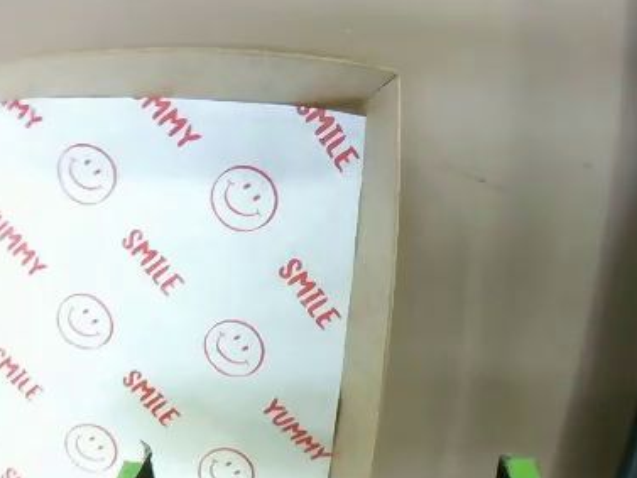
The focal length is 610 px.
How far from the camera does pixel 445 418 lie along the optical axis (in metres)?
0.173

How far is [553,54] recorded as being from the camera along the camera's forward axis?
0.480 ft

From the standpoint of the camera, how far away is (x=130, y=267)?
6.55 inches

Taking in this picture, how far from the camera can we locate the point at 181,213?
162 millimetres

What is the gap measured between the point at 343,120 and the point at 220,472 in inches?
4.44

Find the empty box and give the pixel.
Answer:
[374, 274]

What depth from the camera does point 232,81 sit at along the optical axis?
0.469 feet

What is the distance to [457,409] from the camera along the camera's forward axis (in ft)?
0.566

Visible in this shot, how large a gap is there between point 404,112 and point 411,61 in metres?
0.013

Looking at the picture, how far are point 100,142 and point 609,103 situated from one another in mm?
135

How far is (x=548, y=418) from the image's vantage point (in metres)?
0.172

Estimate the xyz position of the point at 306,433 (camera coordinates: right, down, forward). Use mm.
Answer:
(-4, 57, 175)

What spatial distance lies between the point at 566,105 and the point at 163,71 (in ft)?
0.333

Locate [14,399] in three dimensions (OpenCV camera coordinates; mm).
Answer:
(-100, 51, 179)

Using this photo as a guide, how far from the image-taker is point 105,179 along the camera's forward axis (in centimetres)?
16.0
